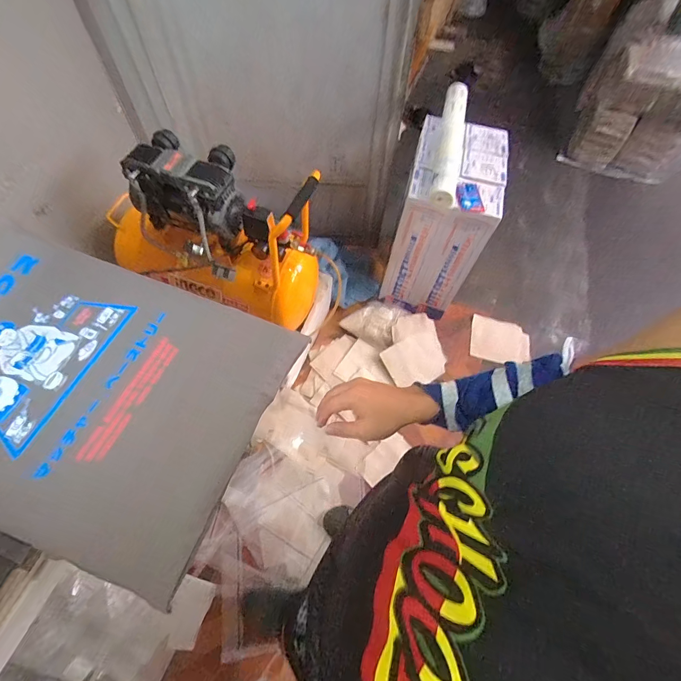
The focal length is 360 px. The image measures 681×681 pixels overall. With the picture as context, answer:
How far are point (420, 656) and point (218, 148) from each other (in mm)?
1072

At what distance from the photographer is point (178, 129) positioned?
1.316 meters

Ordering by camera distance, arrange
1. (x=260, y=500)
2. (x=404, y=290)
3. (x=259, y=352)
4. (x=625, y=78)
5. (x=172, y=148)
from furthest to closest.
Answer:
(x=625, y=78)
(x=404, y=290)
(x=260, y=500)
(x=172, y=148)
(x=259, y=352)

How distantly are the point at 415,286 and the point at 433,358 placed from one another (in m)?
0.334

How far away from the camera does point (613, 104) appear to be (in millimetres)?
2096

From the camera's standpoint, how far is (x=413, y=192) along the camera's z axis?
46.65 inches

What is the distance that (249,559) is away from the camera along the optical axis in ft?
3.961

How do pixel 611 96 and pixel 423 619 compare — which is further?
pixel 611 96

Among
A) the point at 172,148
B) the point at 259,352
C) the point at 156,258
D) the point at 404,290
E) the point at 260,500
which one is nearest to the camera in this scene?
the point at 259,352

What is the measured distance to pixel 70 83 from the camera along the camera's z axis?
104.9 centimetres

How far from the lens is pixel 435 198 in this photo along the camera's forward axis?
1.155m

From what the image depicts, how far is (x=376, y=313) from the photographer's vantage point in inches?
62.41

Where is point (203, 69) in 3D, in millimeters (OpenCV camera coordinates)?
(-449, -886, 1171)

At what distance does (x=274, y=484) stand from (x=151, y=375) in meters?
0.909

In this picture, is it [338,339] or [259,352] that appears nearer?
[259,352]

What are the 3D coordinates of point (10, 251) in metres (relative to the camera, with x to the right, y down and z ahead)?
(-0.588, -0.158, 0.638)

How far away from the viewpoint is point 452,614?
200mm

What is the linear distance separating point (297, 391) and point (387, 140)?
107.1cm

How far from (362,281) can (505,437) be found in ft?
4.883

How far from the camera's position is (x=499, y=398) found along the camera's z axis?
43.3 cm

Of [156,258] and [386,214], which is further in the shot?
[386,214]

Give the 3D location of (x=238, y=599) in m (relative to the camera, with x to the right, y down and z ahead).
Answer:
(-0.326, 0.830, 1.148)

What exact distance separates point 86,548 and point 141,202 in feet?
2.947
